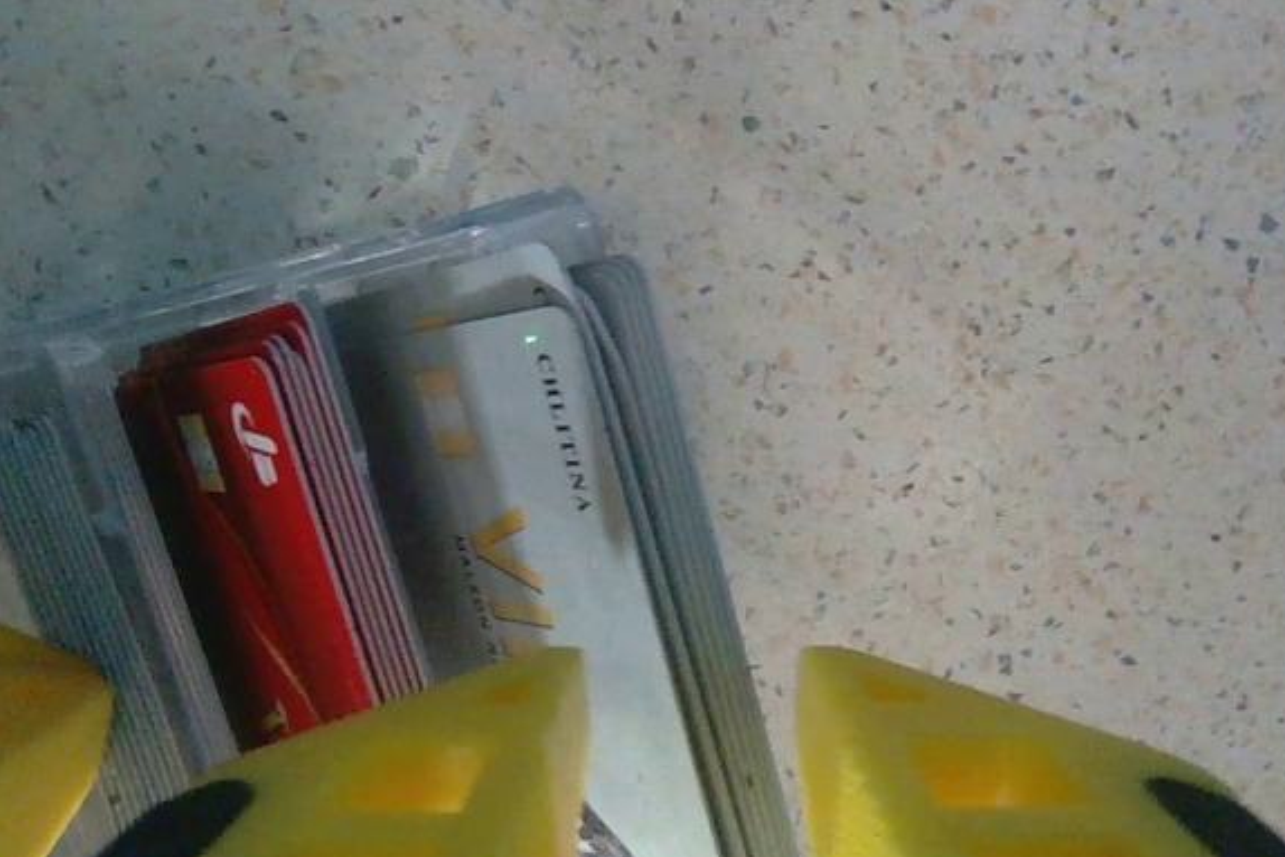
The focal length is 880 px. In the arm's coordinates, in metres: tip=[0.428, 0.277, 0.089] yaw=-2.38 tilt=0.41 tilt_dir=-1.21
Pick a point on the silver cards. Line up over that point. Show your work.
Silver cards: at (529, 466)
Spot straight below the gripper: (680, 662)
Error right in the image ≈ -0.016 m
Error up in the image ≈ 0.021 m
Image right, in the arm's axes = (cos(yaw), sin(yaw)) = (cos(-2.38), sin(-2.38)) = (-0.724, -0.690)
Image up, in the arm's axes = (-sin(yaw), cos(yaw)) = (0.690, -0.724)
Move = error right × image right + error up × image up = -0.016 × (-0.724, -0.690) + 0.021 × (0.690, -0.724) = (0.026, -0.004) m
Target = tip + move = (0.428, 0.277) + (0.026, -0.004) = (0.454, 0.273) m
Length of the move = √(0.026² + (-0.004)²) = 0.026 m
Already lined up (within 0.02 m)? 0.026 ≥ 0.02, so no
